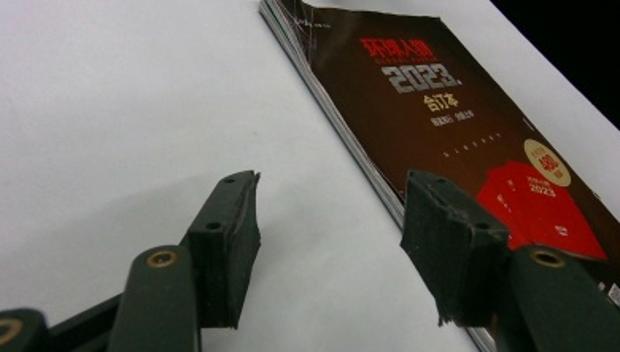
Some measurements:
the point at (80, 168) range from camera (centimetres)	11.7
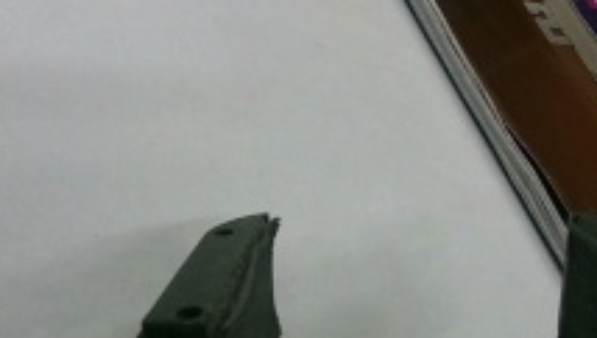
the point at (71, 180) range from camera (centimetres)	11.8
